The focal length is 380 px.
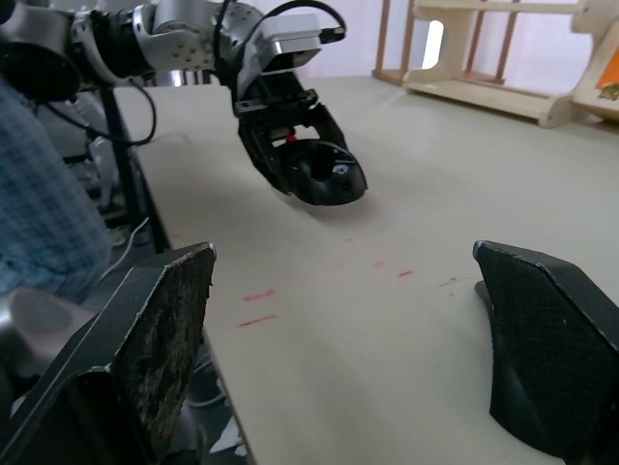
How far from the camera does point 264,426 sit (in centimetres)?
16.4

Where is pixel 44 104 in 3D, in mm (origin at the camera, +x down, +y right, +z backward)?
(-129, -279, -396)

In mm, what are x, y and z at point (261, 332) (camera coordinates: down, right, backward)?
(58, -27, -211)

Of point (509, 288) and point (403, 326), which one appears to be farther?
point (403, 326)

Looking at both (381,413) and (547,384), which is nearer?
(547,384)

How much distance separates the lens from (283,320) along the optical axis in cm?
22.1

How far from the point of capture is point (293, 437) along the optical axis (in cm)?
16.0

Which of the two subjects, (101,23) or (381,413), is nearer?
(381,413)

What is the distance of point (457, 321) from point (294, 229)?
142mm

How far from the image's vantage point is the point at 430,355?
20.3cm

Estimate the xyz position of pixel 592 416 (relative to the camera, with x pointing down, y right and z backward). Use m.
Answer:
(0.030, 0.046, -0.061)

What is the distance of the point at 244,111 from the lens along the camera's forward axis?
12.81 inches

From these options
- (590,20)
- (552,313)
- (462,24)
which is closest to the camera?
(552,313)

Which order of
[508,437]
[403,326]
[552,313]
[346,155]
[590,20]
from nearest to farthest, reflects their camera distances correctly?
[552,313] → [508,437] → [403,326] → [346,155] → [590,20]

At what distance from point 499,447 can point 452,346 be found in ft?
0.184

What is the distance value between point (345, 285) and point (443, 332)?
67 mm

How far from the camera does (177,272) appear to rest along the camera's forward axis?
0.255 feet

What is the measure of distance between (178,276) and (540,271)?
0.073m

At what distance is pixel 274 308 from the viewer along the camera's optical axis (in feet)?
0.750

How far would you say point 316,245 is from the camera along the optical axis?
0.954ft

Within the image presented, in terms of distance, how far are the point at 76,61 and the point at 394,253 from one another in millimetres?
347

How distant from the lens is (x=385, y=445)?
6.23 inches

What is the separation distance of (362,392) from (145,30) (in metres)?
0.353
